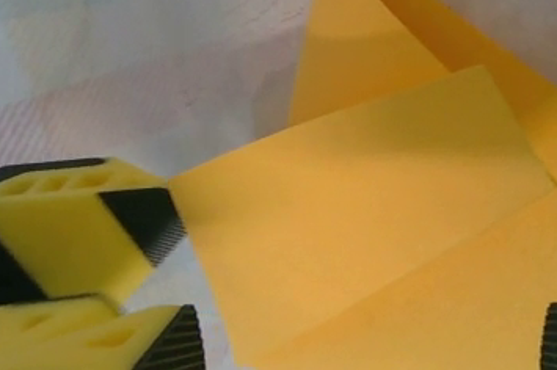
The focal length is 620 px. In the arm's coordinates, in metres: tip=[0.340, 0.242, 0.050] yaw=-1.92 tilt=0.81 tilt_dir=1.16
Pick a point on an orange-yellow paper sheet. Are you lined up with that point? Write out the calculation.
Orange-yellow paper sheet: pixel (429, 355)
Spot straight below the gripper: (520, 227)
Offset right in the image: about -0.020 m
Offset up in the image: about -0.047 m
Image right, in the arm's axes = (cos(yaw), sin(yaw)) = (cos(-1.92), sin(-1.92)) = (-0.342, -0.940)
Image up, in the arm's axes = (-sin(yaw), cos(yaw)) = (0.940, -0.342)
Move = offset right * image right + offset up * image up = -0.020 * (-0.342, -0.940) + (-0.047) * (0.940, -0.342) = (-0.037, 0.035) m
Target = tip + move = (0.340, 0.242) + (-0.037, 0.035) = (0.303, 0.277) m
Distance to move = sqrt((-0.037)^2 + 0.035^2) = 0.051 m
Lined up (within 0.02 m)? 0.051 >= 0.02, so no
